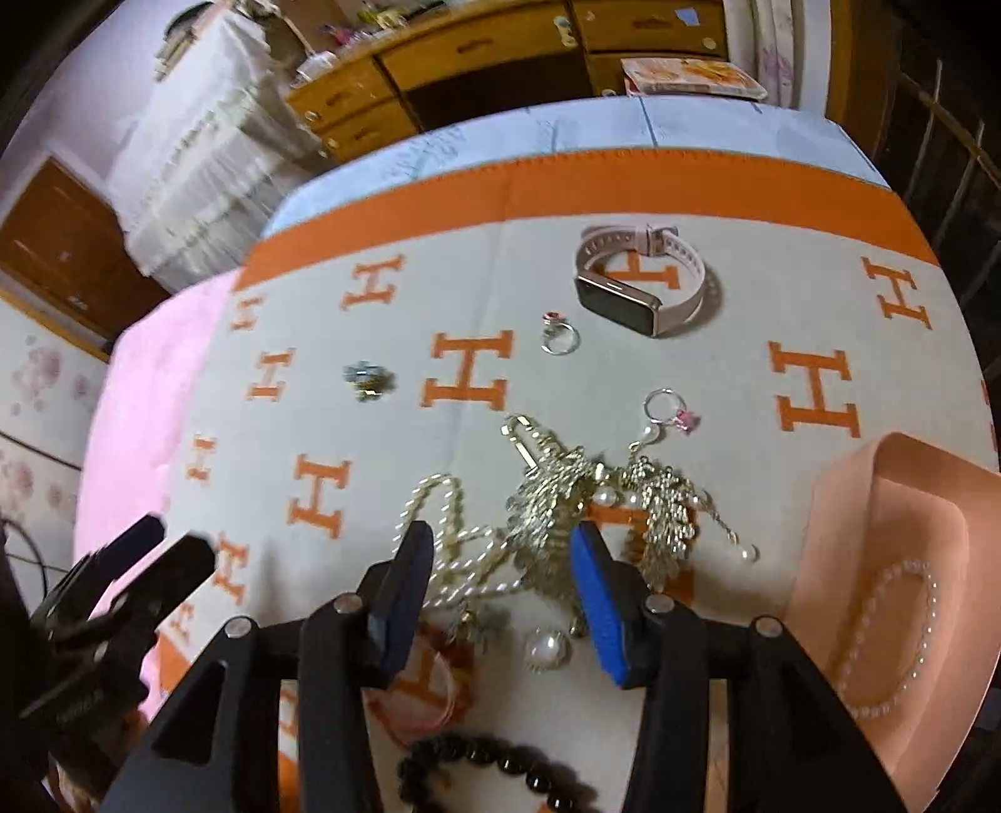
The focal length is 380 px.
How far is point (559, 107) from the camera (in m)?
0.265
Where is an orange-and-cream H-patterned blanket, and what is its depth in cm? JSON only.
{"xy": [470, 301], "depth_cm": 20.9}
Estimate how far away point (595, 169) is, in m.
0.216
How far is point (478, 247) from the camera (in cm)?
22.2
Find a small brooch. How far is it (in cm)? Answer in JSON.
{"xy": [370, 379], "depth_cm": 20.6}
